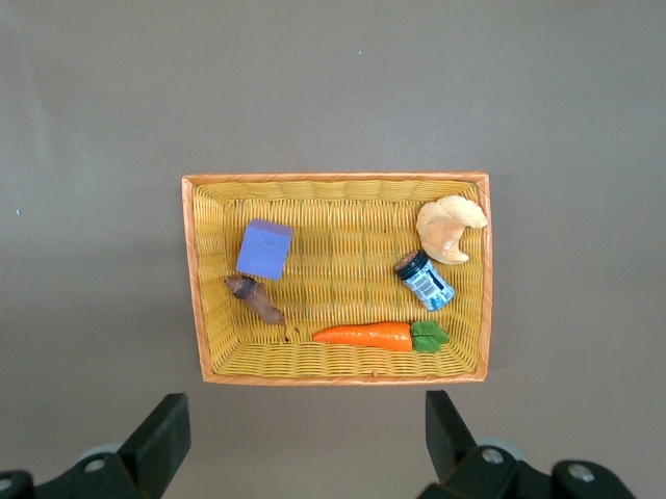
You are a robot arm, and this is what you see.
Report fingertip-to-yellow tray seen at (333, 372) range. Measure in centimetres. Leave out the unit.

40.8

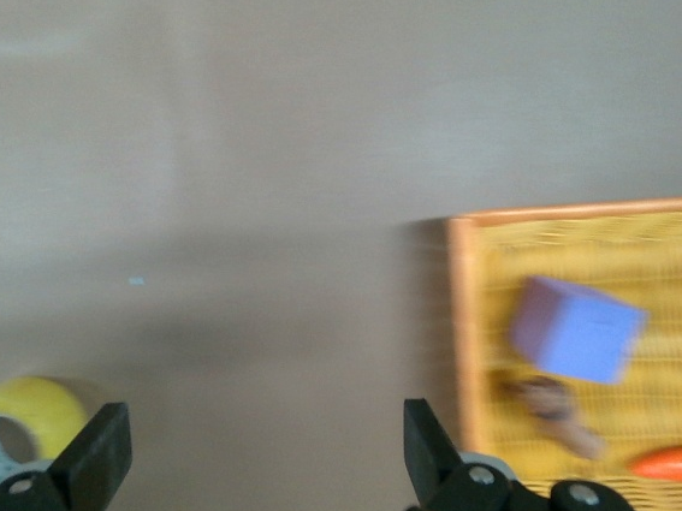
Report fingertip-to-purple cube seen at (577, 330) range. Measure in centimetres. Leave out the unit.

27.9

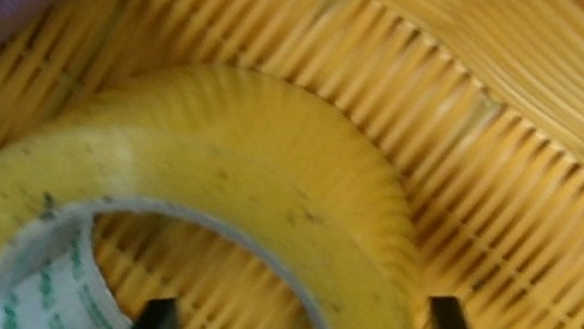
Report fingertip-to-yellow tape roll seen at (190, 269) range. Measure in centimetres. Leave out the unit.

4.2

